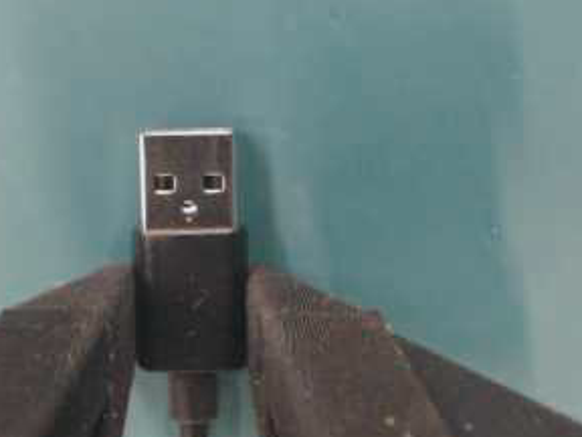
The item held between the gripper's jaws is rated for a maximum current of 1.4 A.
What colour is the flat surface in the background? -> Teal (blue-green)
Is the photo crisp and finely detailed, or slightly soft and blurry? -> Slightly soft and blurry
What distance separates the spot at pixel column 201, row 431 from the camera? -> 6.8 inches
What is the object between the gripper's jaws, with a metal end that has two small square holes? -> A USB plug
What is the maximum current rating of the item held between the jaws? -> 1.4 A
